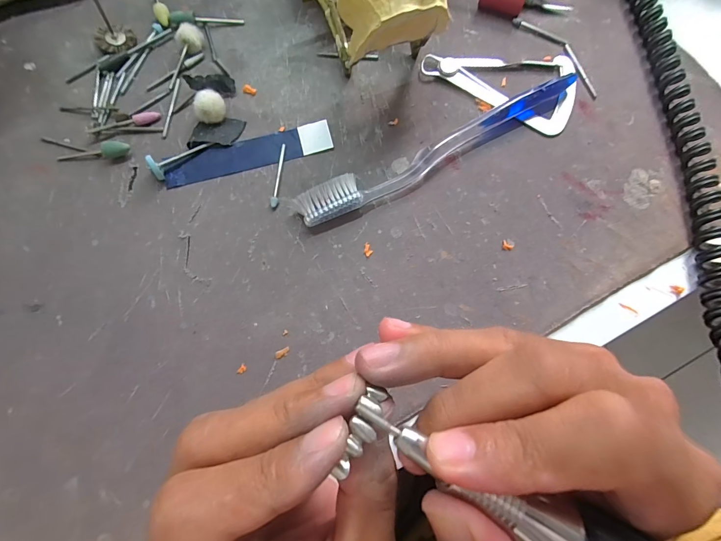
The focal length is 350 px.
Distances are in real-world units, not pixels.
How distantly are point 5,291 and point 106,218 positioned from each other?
65 millimetres

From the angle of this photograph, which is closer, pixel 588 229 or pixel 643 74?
pixel 588 229

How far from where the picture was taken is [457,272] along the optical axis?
19.8 centimetres

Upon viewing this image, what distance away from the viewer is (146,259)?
0.659ft

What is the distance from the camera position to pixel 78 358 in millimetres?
185

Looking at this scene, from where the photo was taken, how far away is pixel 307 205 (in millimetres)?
199

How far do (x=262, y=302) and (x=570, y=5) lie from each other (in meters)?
0.293

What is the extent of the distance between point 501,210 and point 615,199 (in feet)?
0.224

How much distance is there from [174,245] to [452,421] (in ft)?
0.582

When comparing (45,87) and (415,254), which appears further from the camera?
(45,87)

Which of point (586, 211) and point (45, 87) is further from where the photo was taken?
point (45, 87)

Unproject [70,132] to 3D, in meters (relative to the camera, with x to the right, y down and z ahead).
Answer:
(-0.185, -0.088, 0.225)

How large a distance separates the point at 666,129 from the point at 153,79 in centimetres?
33.1

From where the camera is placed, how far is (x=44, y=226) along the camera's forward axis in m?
0.206

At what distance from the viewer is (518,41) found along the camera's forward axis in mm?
242

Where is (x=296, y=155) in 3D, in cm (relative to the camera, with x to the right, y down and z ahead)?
(-4.0, -7.1, 21.9)

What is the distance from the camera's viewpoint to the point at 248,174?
0.216 meters

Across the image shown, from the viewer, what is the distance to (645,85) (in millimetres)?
232

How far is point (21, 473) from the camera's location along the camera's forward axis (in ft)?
0.555

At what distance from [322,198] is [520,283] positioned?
11.9 centimetres

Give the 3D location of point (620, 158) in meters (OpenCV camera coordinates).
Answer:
(0.159, -0.069, 0.217)
